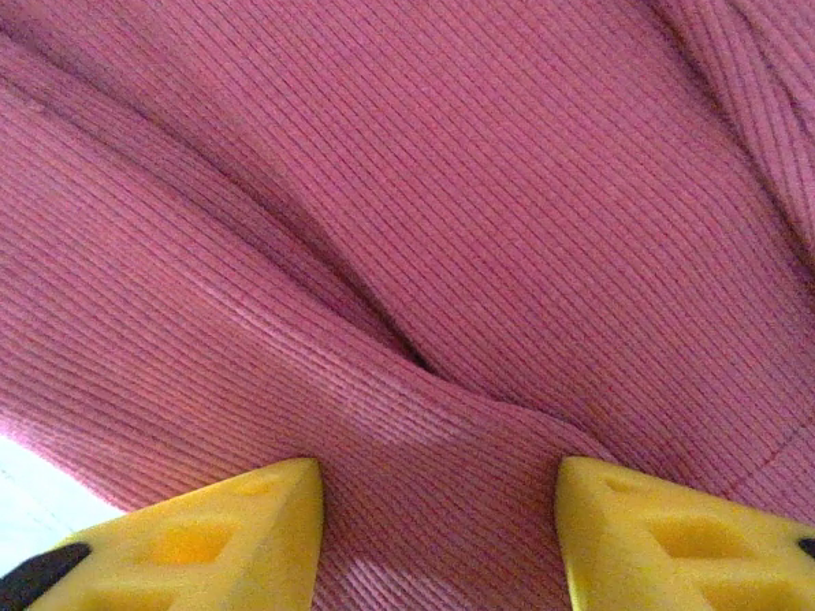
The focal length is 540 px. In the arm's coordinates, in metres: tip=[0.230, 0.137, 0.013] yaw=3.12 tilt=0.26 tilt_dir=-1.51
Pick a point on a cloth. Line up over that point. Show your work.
Cloth: pixel (439, 227)
Going straight down, the gripper lands at: (439, 487)
Gap right in the image ≈ 0.000 m
Gap up in the image ≈ 0.045 m
Image right, in the arm's axes = (cos(yaw), sin(yaw)) = (cos(3.12), sin(3.12)) = (-1.000, 0.022)
Image up, in the arm's axes = (-sin(yaw), cos(yaw)) = (-0.022, -1.000)
Move = gap right * image right + gap up * image up = 0.000 * (-1.000, 0.022) + 0.045 * (-0.022, -1.000) = (-0.001, -0.045) m
Goal = tip + move = (0.230, 0.137) + (-0.001, -0.045) = (0.229, 0.092) m
Distance to move = sqrt((-0.001)^2 + (-0.045)^2) = 0.045 m
Lined up before the move (within 0.02 m)? 0.045 >= 0.02, so no
